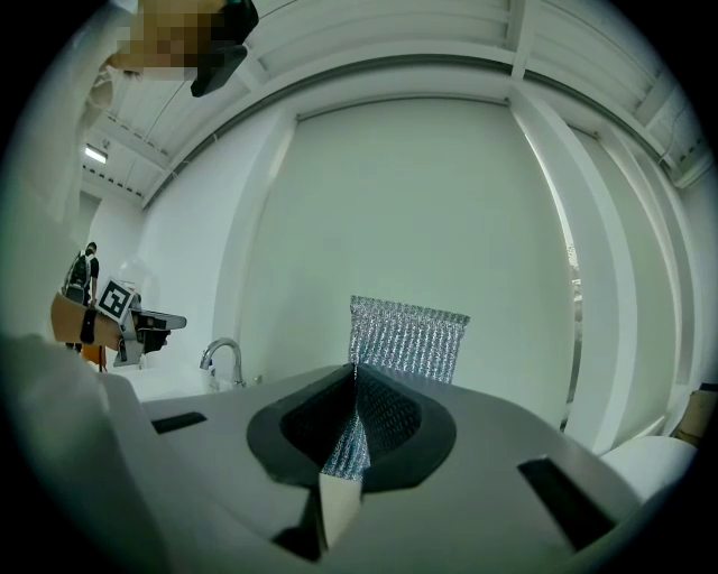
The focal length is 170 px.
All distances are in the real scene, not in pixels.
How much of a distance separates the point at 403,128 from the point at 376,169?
0.369m

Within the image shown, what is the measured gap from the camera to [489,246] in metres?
0.531

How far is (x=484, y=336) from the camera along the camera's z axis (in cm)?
48.2

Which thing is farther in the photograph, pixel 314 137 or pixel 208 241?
pixel 314 137

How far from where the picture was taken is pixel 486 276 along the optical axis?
51.6cm

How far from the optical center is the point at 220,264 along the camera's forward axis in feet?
2.001

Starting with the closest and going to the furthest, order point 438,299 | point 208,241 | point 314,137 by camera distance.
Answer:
point 438,299 < point 208,241 < point 314,137

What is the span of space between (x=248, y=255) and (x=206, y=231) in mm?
276

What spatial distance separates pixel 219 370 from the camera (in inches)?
20.01

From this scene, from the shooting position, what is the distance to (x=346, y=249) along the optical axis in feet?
2.137

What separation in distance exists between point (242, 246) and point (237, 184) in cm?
33.9

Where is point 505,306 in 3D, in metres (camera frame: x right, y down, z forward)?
(0.514, 0.082, 0.482)

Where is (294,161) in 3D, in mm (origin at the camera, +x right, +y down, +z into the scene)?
(-379, -721, 845)

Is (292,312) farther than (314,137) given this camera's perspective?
No

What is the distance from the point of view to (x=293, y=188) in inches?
31.15

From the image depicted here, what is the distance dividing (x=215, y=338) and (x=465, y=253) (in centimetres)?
104.3

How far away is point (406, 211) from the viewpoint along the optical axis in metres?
0.627
